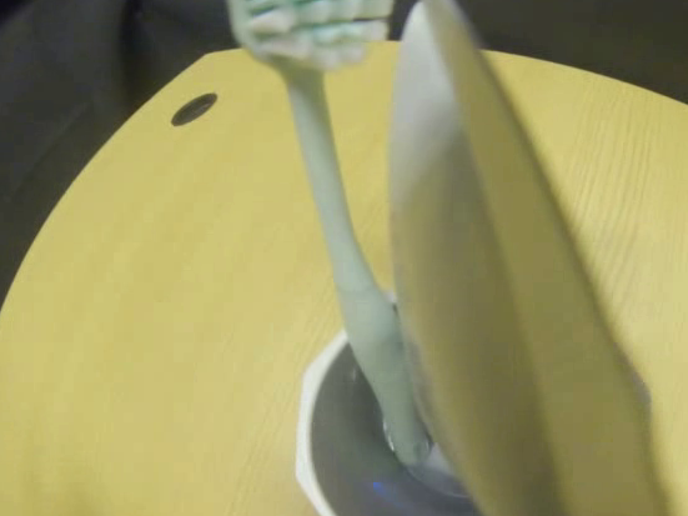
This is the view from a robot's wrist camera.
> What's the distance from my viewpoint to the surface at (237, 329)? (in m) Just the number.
0.253
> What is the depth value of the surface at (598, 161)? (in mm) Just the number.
239
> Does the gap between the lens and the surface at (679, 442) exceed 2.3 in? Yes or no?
Yes
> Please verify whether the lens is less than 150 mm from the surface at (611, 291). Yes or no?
No
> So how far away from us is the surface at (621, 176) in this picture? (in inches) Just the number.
9.0
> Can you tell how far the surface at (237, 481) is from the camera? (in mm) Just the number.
207
